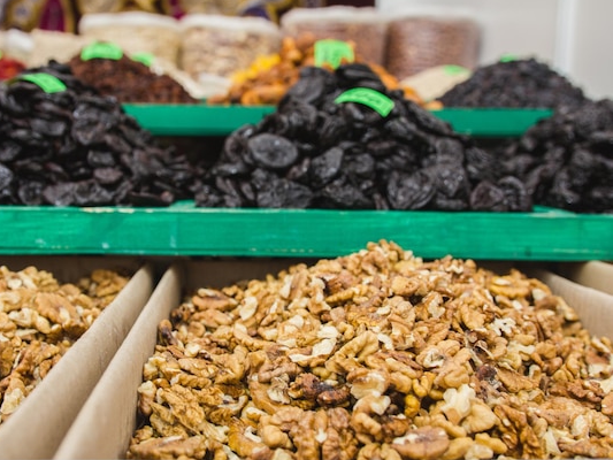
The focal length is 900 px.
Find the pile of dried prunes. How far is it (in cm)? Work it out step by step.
Position in the image: (354, 156)
Edge pixels: (223, 147), (522, 184)
Size in pixels = √((522 - 223)² + (184 - 147)²) = 301 px
Actual size ≈ 24.7 cm
Distance = focal length × actual size / size in pixels = 900 × 24.7 / 301 = 73.9 cm
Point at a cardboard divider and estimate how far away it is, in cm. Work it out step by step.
Position in the image: (68, 374)
Edge pixels: (10, 459), (144, 266)
Size in pixels = √((144 - 10)² + (459 - 266)²) = 235 px
Actual size ≈ 13.4 cm
Distance = focal length × actual size / size in pixels = 900 × 13.4 / 235 = 51.3 cm
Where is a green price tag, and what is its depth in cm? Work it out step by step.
Position in the image: (368, 99)
Edge pixels: (342, 93), (395, 106)
Size in pixels = √((395 - 342)² + (106 - 93)²) = 55 px
Actual size ≈ 4.6 cm
Distance = focal length × actual size / size in pixels = 900 × 4.6 / 55 = 75.3 cm
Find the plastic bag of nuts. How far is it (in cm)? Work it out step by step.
Position in the image: (342, 28)
Edge pixels: (283, 15), (384, 38)
Size in pixels = √((384 - 283)² + (38 - 15)²) = 104 px
Actual size ≈ 15.5 cm
Distance = focal length × actual size / size in pixels = 900 × 15.5 / 104 = 134.1 cm
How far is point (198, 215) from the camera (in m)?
0.690
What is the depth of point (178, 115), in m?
0.897
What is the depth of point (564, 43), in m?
1.165
